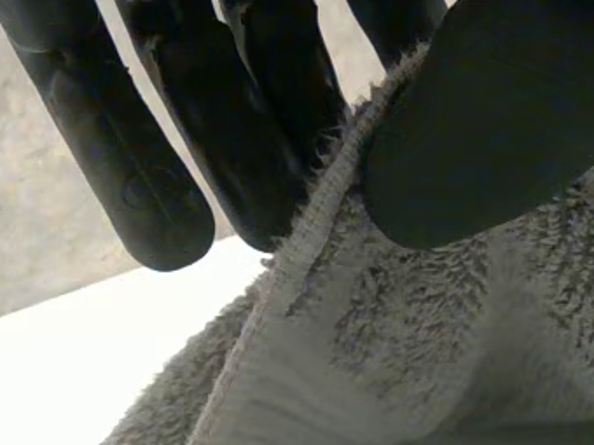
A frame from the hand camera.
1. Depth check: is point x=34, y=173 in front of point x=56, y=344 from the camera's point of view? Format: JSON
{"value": false}
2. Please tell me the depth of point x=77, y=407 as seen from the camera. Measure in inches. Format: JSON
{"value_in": 17.7}
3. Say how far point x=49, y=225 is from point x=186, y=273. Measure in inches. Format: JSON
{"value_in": 5.9}
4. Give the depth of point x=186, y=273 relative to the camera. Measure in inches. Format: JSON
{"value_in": 26.4}
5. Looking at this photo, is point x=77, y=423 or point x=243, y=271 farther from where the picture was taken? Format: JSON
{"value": "point x=243, y=271"}
